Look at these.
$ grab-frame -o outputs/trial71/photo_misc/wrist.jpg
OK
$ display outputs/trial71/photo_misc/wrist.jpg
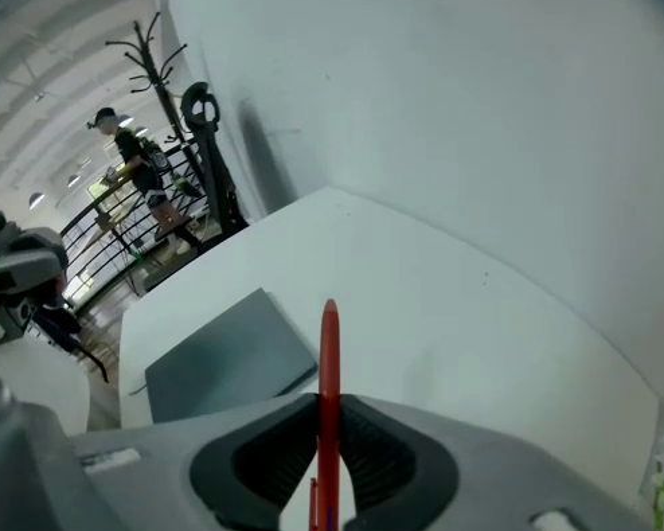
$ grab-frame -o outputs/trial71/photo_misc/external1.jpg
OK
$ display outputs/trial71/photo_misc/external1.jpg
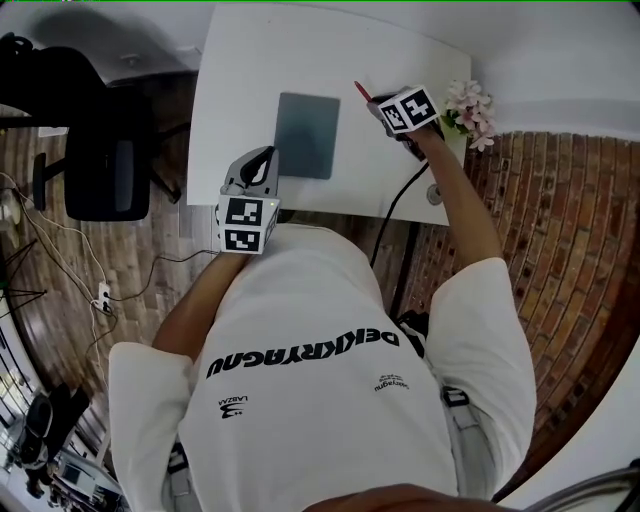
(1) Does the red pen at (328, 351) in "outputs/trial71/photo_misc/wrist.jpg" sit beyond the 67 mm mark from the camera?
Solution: yes
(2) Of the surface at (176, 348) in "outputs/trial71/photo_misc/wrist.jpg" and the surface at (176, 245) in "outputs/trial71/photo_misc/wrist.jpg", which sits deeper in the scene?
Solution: surface at (176, 245) in "outputs/trial71/photo_misc/wrist.jpg"
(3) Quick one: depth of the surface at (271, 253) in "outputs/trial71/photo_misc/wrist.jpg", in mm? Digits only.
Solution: 379
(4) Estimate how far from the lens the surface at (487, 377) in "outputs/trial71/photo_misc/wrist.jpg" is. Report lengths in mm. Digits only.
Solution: 169
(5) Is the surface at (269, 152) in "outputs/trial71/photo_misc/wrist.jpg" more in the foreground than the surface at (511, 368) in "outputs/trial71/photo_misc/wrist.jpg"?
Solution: no
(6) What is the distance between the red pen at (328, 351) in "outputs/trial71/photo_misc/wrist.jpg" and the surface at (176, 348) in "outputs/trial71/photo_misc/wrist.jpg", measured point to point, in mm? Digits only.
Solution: 262
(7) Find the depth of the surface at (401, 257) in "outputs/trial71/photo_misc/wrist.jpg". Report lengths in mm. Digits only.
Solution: 316
